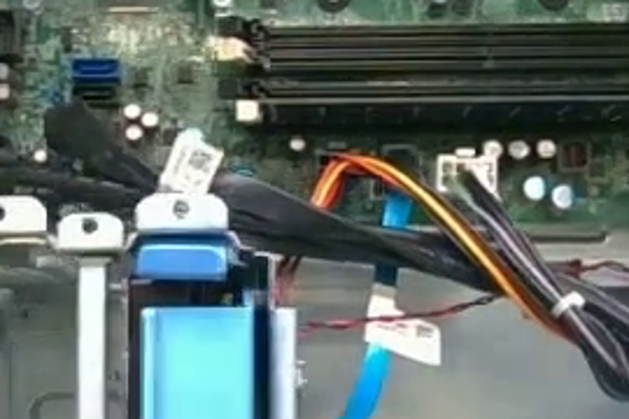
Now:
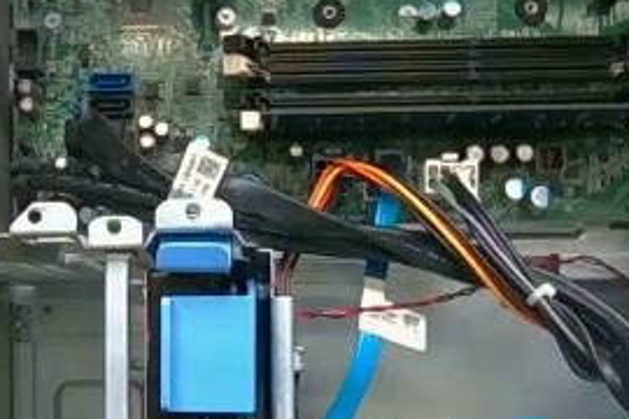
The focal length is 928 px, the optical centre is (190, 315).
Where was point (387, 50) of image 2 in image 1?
[397, 35]
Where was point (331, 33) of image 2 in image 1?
[336, 17]
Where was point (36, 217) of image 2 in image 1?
out of view
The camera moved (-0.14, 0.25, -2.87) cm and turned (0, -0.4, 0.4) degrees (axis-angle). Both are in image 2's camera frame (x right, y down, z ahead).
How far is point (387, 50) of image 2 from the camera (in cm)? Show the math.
Match in image 1: (397, 35)
Lens distortion: small
Without the rotation = (397, 35) rotated by (0, 0.4, -0.4) degrees = (402, 33)
Disparity in y = 33 − 50 = -17 px
Pixels from centre = 33 − 315 = -282 px
Depth = (focal length × move down − pixels from centre × move ahead) ÷ disparity = (928 × 0.25 − (-282) × (-2.87)) ÷ (-17) = (232 − 809.34) ÷ (-17) = -577.34 ÷ (-17) = 34.0 cm
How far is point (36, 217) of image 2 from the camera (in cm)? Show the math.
Match in image 1: out of view, so can't triangulate
Estimated depth ≈ 21.4 cm
